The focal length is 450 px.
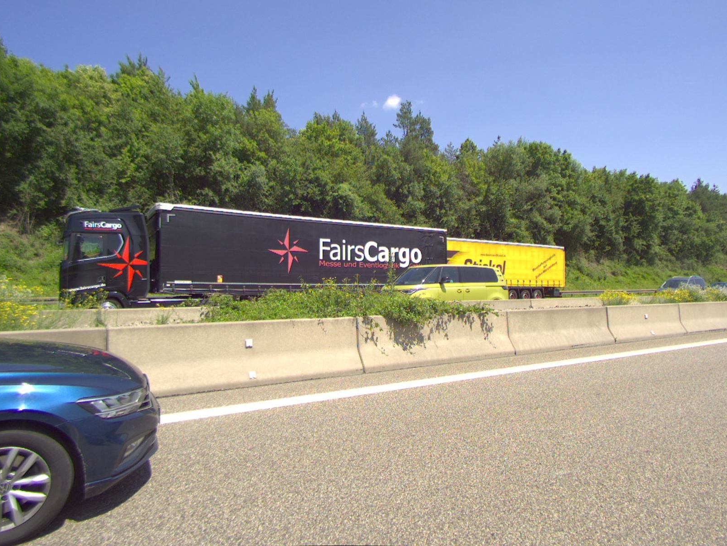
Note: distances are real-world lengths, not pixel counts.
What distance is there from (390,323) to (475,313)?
200cm

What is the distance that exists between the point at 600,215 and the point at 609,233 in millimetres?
3592

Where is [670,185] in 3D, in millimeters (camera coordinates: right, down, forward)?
(53092, -14507, 79621)

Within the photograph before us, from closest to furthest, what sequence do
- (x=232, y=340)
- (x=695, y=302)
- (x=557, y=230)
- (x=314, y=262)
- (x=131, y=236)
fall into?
(x=232, y=340) → (x=695, y=302) → (x=131, y=236) → (x=314, y=262) → (x=557, y=230)

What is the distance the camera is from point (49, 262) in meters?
26.6

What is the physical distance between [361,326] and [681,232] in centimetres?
8551

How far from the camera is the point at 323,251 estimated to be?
19.1 metres

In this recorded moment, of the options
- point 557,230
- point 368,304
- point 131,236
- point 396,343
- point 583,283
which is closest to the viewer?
point 396,343

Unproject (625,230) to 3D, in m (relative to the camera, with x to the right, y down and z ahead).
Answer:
(37.90, -5.97, 66.25)

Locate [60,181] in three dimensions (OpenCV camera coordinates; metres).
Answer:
(-21.07, -6.08, 30.41)

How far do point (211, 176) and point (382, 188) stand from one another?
17258 millimetres

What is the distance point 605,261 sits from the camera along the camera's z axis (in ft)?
207

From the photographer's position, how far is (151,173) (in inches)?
1330

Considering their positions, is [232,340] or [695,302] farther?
[695,302]

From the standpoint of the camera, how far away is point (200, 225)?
16.3m

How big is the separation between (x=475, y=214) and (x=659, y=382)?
45342mm

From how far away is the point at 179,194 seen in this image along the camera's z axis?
34952 mm

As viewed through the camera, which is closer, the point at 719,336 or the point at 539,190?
the point at 719,336

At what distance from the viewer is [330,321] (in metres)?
6.83

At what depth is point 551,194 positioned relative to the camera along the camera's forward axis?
5816 cm

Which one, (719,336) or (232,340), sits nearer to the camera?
(232,340)

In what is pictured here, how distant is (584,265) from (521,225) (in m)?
11.4

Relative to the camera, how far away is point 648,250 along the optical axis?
227 feet
